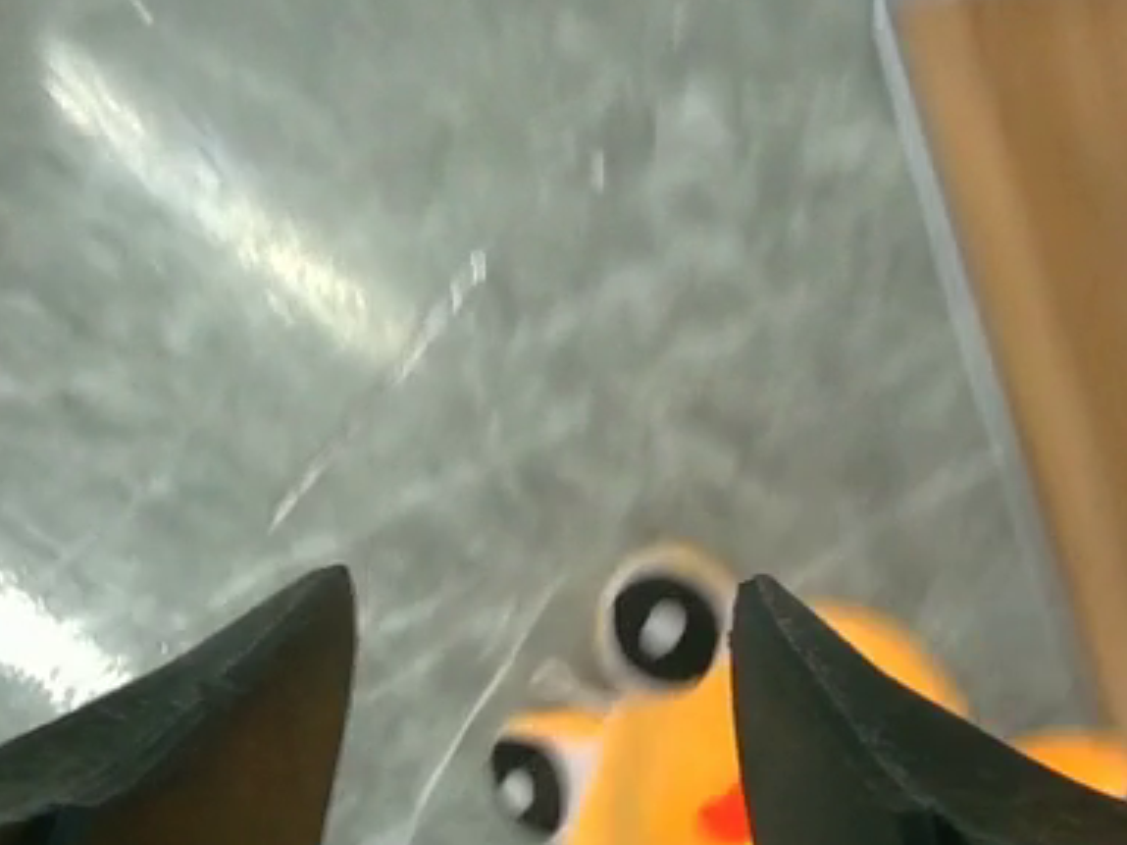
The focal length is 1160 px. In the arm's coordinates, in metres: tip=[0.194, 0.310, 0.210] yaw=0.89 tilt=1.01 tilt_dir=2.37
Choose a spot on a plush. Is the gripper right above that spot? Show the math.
Plush: at (619, 772)
Going straight down, the gripper lands at: (470, 605)
Error right in the picture: about 0.035 m
Error up in the picture: about -0.041 m
Picture right, in the arm's axes = (cos(yaw), sin(yaw)) = (cos(0.89), sin(0.89)) = (0.629, 0.777)
Picture up, in the arm's axes = (-sin(yaw), cos(yaw)) = (-0.777, 0.629)
Move = error right * picture right + error up * picture up = 0.035 * (0.629, 0.777) + (-0.041) * (-0.777, 0.629) = (0.054, 0.001) m
Goal = tip + move = (0.194, 0.310) + (0.054, 0.001) = (0.248, 0.311) m
Distance to move = sqrt(0.054^2 + 0.001^2) = 0.054 m
Lined up (within 0.02 m)? 0.054 >= 0.02, so no
